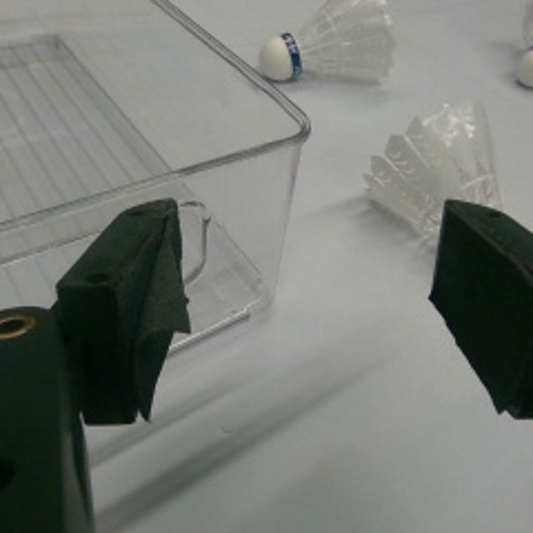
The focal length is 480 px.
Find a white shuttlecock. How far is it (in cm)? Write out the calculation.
Position in the image: (340, 47)
Edge pixels: (269, 41), (391, 39)
Span in the image = sqrt((391 - 269)^2 + (41 - 39)^2) = 122 px
Real span: about 7.5 cm
Depth = focal length * real span / span in the image = 480 * 7.5 / 122 = 29.5 cm
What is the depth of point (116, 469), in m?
0.14
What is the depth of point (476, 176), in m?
0.20
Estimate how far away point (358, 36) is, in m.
0.29
